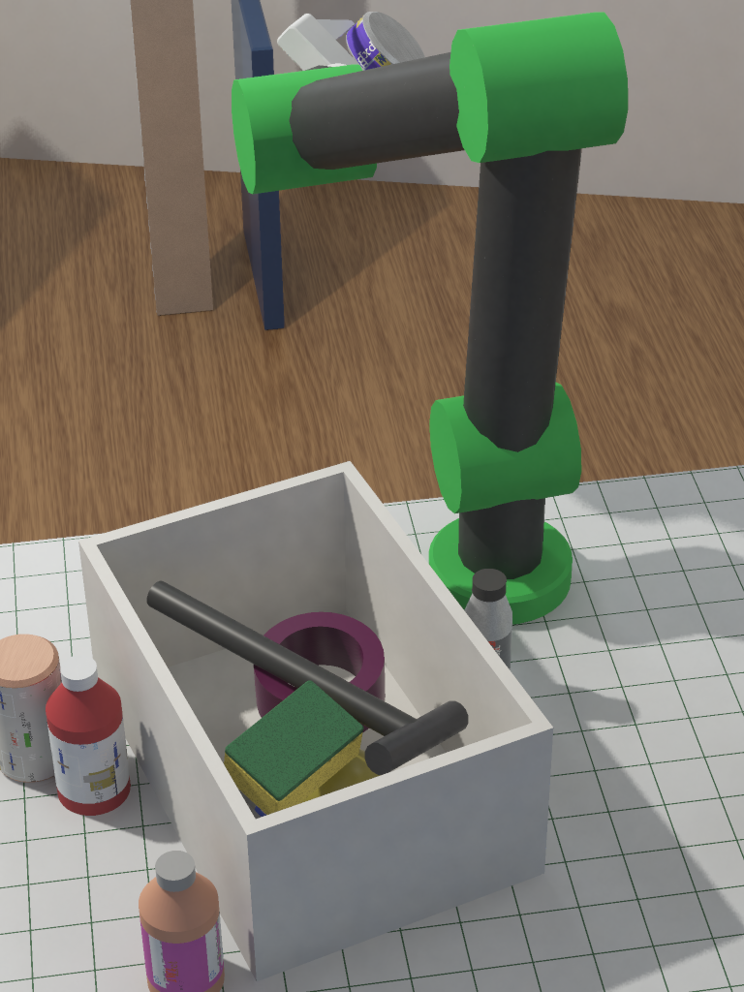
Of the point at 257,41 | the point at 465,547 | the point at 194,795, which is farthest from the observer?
the point at 257,41

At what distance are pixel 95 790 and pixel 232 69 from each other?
9.272 feet

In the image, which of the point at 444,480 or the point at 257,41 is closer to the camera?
the point at 444,480

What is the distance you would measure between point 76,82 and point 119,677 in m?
2.839

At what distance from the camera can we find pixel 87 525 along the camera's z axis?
3649 mm

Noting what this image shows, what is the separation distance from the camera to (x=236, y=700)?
1951mm

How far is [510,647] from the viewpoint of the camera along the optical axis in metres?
1.921

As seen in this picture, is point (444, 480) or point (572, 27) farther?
point (444, 480)

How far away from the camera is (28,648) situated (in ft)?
6.013

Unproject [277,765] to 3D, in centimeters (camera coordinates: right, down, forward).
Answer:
(-7.4, 21.3, 169.6)

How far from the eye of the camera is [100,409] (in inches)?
153.92

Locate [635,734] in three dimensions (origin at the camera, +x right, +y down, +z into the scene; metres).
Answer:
(0.234, 0.213, 1.917)

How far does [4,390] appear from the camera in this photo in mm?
3957

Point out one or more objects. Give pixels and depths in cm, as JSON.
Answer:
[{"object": "can", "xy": [26, 706], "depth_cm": 181.7}, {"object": "hammer", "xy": [299, 670], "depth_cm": 177.6}]

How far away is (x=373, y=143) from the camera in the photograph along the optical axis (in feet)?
6.035

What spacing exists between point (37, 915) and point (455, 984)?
0.348m

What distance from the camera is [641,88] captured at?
14.176 feet

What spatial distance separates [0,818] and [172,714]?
0.753ft
